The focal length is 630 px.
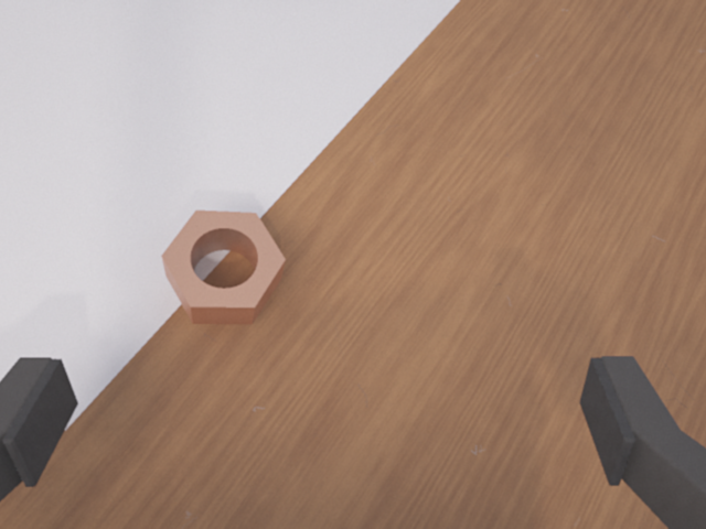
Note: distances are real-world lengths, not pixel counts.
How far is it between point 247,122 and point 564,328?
11.1 cm

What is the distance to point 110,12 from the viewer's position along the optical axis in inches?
7.71

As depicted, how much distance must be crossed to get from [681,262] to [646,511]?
79mm

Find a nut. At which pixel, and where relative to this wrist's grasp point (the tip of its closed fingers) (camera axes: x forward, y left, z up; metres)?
[216, 238], offset (0.033, 0.030, 0.030)

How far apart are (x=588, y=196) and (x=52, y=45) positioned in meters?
0.169

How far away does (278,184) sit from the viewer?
0.183 m

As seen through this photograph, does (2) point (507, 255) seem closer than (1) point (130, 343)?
No

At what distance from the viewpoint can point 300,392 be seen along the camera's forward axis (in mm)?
160

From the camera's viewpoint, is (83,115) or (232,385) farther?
(83,115)

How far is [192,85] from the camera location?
0.191m

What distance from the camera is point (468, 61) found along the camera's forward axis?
8.46 inches

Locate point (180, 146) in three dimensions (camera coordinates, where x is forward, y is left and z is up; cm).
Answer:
(18.2, 4.9, 3.4)

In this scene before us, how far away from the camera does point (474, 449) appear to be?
6.40 inches

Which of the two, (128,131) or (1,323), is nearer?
(1,323)

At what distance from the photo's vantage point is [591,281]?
0.189 m

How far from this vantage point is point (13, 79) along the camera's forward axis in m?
0.181

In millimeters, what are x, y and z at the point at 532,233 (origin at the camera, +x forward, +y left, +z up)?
(192, -55, 10)

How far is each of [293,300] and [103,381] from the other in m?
0.050
